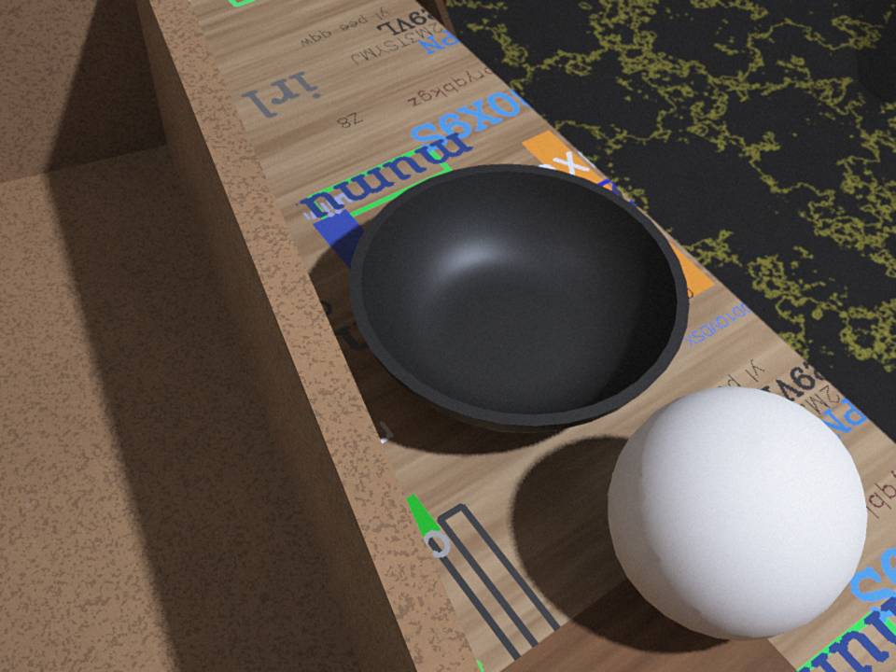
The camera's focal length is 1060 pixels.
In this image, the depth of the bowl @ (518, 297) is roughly 28.8cm.
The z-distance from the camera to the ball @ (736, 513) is 19.9cm.
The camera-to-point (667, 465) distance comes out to 20.8cm.
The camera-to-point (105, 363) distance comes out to 26.9cm.
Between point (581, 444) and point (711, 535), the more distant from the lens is point (581, 444).
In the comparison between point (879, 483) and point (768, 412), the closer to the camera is point (768, 412).
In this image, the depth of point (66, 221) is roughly 29.8cm.
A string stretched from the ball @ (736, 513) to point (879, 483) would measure 8.2cm.
